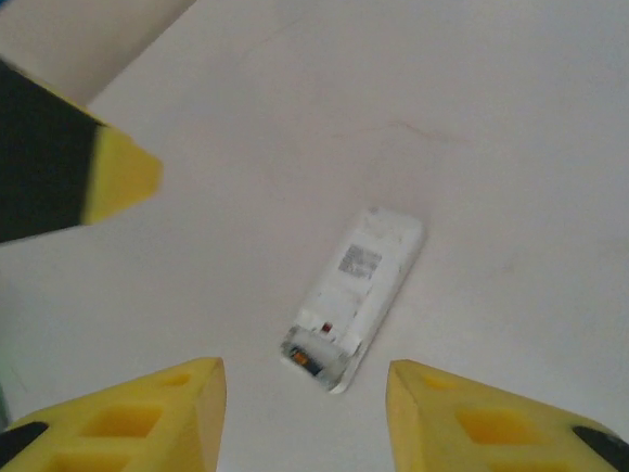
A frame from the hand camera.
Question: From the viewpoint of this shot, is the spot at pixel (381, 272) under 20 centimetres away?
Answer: no

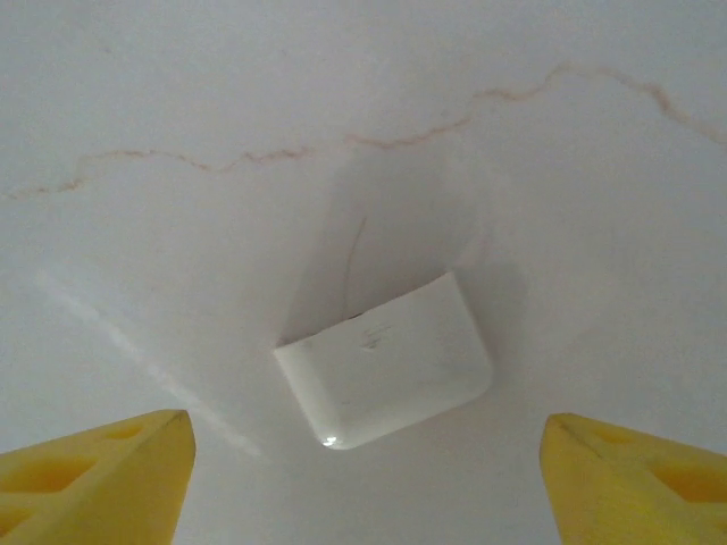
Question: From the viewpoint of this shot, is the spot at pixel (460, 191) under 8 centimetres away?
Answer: no

